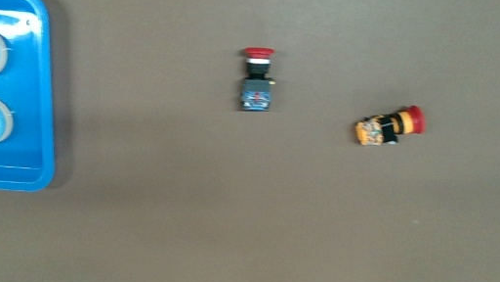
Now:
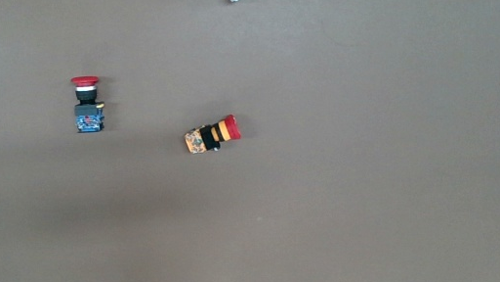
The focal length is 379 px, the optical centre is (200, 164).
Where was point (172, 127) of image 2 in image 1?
[343, 114]
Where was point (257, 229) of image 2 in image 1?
[410, 233]
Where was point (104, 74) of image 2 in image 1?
[278, 48]
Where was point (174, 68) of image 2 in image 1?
[357, 47]
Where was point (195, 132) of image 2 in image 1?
[374, 122]
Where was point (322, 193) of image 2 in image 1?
[490, 200]
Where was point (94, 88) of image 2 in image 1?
[268, 62]
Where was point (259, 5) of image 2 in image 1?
out of view
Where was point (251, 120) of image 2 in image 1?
[430, 114]
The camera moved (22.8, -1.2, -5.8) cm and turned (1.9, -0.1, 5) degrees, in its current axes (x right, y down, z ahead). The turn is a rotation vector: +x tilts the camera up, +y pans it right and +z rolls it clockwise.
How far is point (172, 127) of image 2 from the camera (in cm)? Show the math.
In image 1: (343, 114)
Lens distortion: small
Corrected for the turn = (343, 114) rotated by (-1.9, 0.1, -5) degrees = (339, 114)
Parallax in x = 339 − 172 = 167 px
Pixels from centre = 339 − 200 = 139 px
Depth = (focal length × move right − pixels from centre × move ahead) ÷ parallax = (379 × 22.8 − 139 × (-5.8)) ÷ 167 = (8641.2 − (-806.2)) ÷ 167 = 9447.4 ÷ 167 = 56.6 cm
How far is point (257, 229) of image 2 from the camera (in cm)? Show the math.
In image 1: (410, 233)
Lens distortion: small
Corrected for the turn = (410, 233) rotated by (-1.9, 0.1, -5) degrees = (418, 227)
Parallax in x = 418 − 257 = 161 px
Pixels from centre = 418 − 200 = 218 px
Depth = (focal length × move right − pixels from centre × move ahead) ÷ parallax = (379 × 22.8 − 218 × (-5.8)) ÷ 161 = (8641.2 − (-1264.4)) ÷ 161 = 9905.6 ÷ 161 = 61.5 cm
